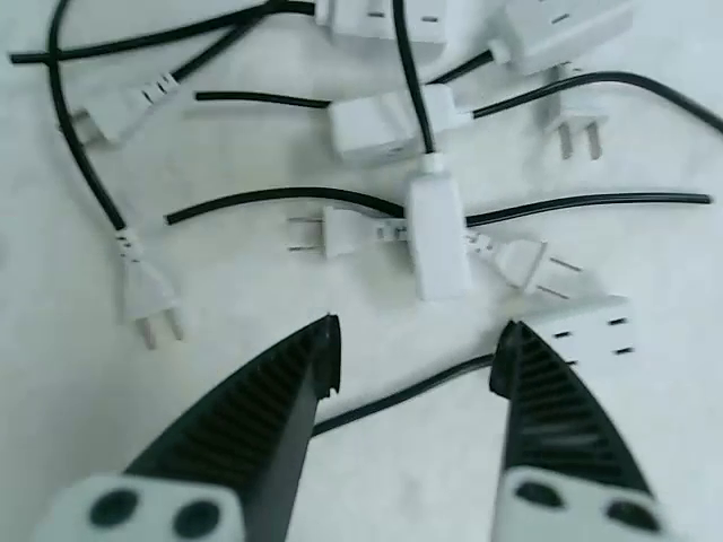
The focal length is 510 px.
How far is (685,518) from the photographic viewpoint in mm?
218

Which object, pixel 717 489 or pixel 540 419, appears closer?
pixel 540 419

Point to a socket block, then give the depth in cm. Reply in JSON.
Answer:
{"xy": [437, 242], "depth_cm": 20.1}

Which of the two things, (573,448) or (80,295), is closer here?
(573,448)

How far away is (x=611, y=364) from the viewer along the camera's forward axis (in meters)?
0.205

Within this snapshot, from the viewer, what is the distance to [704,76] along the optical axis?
8.81 inches

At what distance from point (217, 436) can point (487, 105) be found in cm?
18.8

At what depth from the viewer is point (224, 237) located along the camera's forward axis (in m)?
0.232

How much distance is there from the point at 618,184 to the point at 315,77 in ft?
0.462

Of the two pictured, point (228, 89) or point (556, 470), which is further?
point (228, 89)

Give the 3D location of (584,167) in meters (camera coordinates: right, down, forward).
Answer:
(0.100, -0.042, 0.225)

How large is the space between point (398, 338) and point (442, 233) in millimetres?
54

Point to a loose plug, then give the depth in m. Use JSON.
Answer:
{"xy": [346, 230], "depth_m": 0.220}

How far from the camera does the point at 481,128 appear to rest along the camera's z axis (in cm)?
22.7

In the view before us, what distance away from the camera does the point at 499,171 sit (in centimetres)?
22.6

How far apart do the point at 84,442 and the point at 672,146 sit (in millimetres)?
288

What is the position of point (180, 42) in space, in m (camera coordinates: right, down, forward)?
(-0.080, -0.101, 0.235)

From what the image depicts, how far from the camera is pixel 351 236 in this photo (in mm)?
220

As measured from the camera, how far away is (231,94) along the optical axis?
0.224 metres
